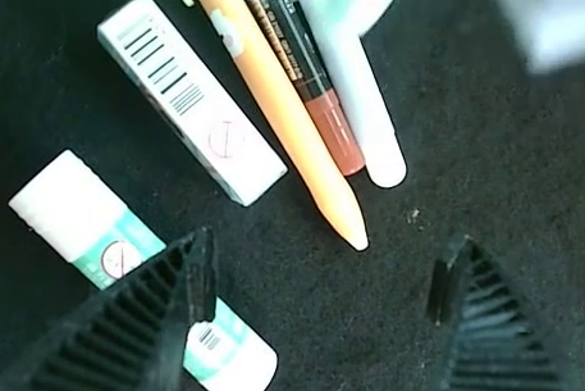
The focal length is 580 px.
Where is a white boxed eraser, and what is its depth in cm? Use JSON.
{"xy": [193, 103], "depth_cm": 16.1}
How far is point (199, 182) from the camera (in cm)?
17.7
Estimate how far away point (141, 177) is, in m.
0.172
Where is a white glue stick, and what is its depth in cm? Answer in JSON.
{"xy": [74, 208], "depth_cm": 15.6}
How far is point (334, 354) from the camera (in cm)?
19.0
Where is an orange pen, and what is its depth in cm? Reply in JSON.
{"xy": [275, 89], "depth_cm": 17.1}
